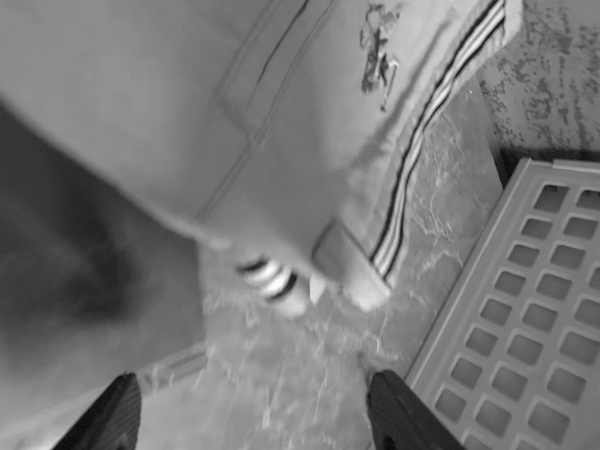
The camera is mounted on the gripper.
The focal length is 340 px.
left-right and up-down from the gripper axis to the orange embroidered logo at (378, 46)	Right 4.6 centimetres / up 7.7 centimetres.
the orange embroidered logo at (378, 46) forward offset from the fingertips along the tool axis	7.7 centimetres.
